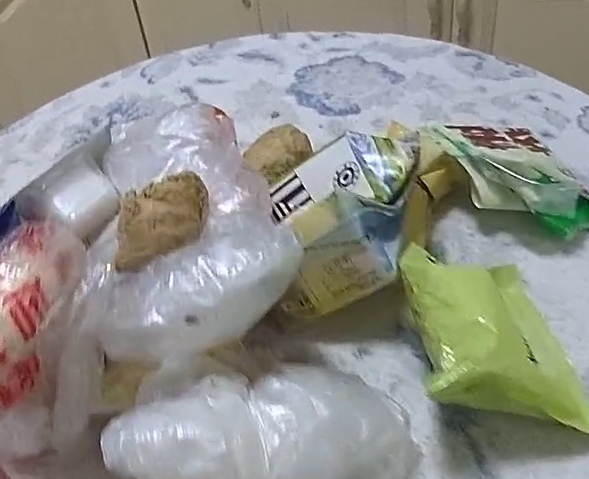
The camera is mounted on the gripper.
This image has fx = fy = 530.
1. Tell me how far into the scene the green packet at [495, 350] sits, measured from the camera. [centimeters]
13.4
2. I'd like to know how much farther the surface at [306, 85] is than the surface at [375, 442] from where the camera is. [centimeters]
18.9
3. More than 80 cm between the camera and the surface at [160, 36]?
Yes
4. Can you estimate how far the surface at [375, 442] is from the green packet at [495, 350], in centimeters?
4.2
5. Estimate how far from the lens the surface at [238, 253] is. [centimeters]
13.6
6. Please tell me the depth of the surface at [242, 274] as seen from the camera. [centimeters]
13.3
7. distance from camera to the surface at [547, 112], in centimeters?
28.3
